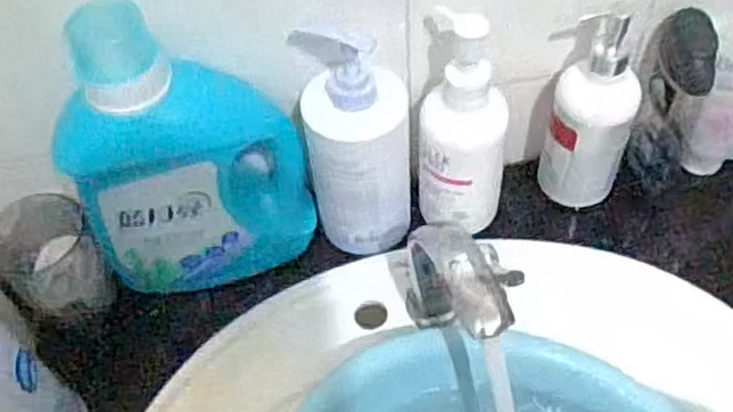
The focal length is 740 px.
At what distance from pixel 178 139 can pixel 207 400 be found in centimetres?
20.5

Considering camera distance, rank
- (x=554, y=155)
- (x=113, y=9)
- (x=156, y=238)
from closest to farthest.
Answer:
(x=113, y=9) → (x=156, y=238) → (x=554, y=155)

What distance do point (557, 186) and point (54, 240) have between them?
45.3cm

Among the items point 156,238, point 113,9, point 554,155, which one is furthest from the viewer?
point 554,155

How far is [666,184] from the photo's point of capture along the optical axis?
690mm

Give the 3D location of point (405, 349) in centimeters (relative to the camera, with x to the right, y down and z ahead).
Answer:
(3.0, 11.0, 56.3)

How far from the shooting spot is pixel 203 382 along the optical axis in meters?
0.585

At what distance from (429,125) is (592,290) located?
21.3 centimetres

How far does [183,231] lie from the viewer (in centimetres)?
59.4

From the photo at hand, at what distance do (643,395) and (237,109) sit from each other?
37.8cm

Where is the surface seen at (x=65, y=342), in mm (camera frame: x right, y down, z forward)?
(-236, 107, 580)

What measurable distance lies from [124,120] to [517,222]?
1.311 feet

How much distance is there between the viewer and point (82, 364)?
1.933 ft

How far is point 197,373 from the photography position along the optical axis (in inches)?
23.14

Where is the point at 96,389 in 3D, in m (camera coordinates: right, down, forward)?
(-0.218, 0.148, 0.595)

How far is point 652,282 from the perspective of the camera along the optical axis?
643mm

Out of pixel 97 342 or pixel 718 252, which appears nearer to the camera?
pixel 97 342

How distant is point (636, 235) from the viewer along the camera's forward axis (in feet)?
2.309

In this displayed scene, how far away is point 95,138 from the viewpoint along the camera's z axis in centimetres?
51.1

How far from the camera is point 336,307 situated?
2.059ft

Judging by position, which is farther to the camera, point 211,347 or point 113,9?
point 211,347

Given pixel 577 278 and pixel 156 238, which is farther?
pixel 577 278

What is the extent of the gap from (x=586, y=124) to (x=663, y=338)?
0.629 feet
